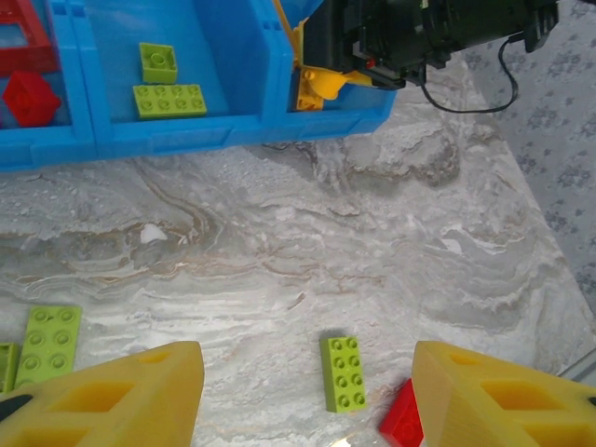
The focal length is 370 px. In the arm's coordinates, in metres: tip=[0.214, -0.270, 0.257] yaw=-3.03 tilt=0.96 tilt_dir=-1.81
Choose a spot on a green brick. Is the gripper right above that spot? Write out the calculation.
Green brick: pixel (344, 373)
Going straight down, the gripper lands at: (176, 382)
Error right in the image: about 0.143 m
Error up in the image: about 0.008 m
Image right, in the arm's axes = (cos(yaw), sin(yaw)) = (cos(-3.03), sin(-3.03)) = (-0.994, -0.111)
Image up, in the arm's axes = (-sin(yaw), cos(yaw)) = (0.111, -0.994)
Move = error right * image right + error up * image up = 0.143 * (-0.994, -0.111) + 0.008 * (0.111, -0.994) = (-0.141, -0.024) m
Target = tip + move = (0.214, -0.270) + (-0.141, -0.024) = (0.073, -0.294) m
Distance to move = sqrt((-0.141)^2 + (-0.024)^2) = 0.143 m
Lined up (within 0.02 m)? 0.143 >= 0.02, so no
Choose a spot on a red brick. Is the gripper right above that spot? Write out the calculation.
Red brick: pixel (405, 424)
Going straight down, the gripper lands at: (176, 382)
Error right in the image: about 0.206 m
Error up in the image: about -0.034 m
Image right, in the arm's axes = (cos(yaw), sin(yaw)) = (cos(-3.03), sin(-3.03)) = (-0.994, -0.111)
Image up, in the arm's axes = (-sin(yaw), cos(yaw)) = (0.111, -0.994)
Move = error right * image right + error up * image up = 0.206 * (-0.994, -0.111) + (-0.034) * (0.111, -0.994) = (-0.209, 0.011) m
Target = tip + move = (0.214, -0.270) + (-0.209, 0.011) = (0.005, -0.259) m
Distance to move = sqrt((-0.209)^2 + 0.011^2) = 0.209 m
Lined up (within 0.02 m)? 0.209 >= 0.02, so no
